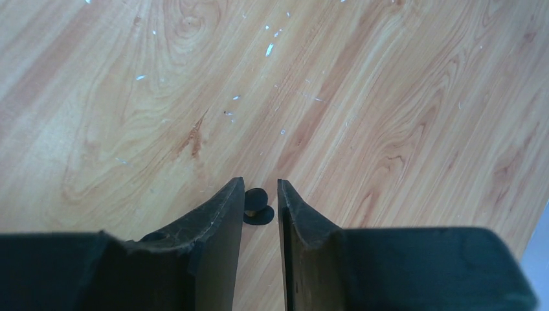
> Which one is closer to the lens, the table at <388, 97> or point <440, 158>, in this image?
the table at <388, 97>
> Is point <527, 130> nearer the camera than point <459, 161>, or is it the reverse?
point <459, 161>
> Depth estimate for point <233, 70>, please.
approximately 16.9 cm
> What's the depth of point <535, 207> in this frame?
approximately 40.4 cm
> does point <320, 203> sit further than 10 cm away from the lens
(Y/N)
Y
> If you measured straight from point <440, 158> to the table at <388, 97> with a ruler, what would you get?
approximately 10.2 cm
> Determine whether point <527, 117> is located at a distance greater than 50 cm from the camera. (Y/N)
N
